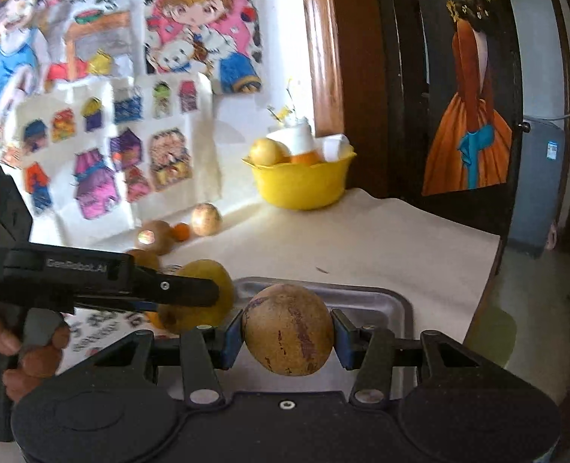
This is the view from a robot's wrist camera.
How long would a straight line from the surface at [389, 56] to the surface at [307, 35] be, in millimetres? 239 mm or so.
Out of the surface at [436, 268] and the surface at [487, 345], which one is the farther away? The surface at [487, 345] is further away.
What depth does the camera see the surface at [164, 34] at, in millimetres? About 376 mm.
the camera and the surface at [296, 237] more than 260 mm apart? Yes
